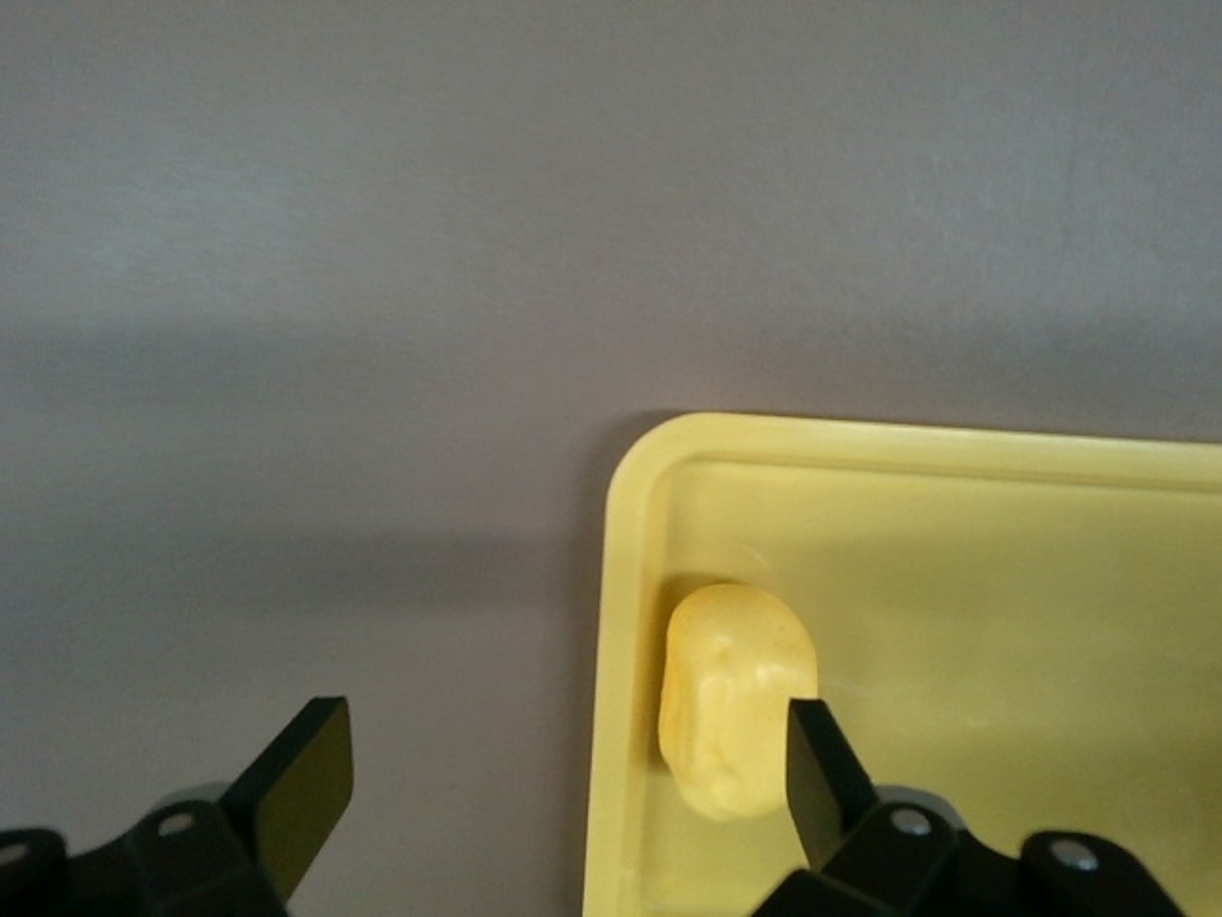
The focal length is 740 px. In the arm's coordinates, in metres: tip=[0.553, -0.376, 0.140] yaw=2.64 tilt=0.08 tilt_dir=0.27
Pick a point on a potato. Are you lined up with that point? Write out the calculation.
Potato: pixel (736, 698)
Where the gripper would land: (607, 581)
Gap right in the image: about 0.047 m
Gap up in the image: about -0.034 m
Image right, in the arm's axes = (cos(yaw), sin(yaw)) = (cos(2.64), sin(2.64)) = (-0.877, 0.481)
Image up, in the arm's axes = (-sin(yaw), cos(yaw)) = (-0.481, -0.877)
Move = gap right * image right + gap up * image up = 0.047 * (-0.877, 0.481) + (-0.034) * (-0.481, -0.877) = (-0.025, 0.052) m
Target = tip + move = (0.553, -0.376) + (-0.025, 0.052) = (0.528, -0.324) m
Distance to move = sqrt((-0.025)^2 + 0.052^2) = 0.058 m
Lined up (within 0.02 m)? 0.058 >= 0.02, so no
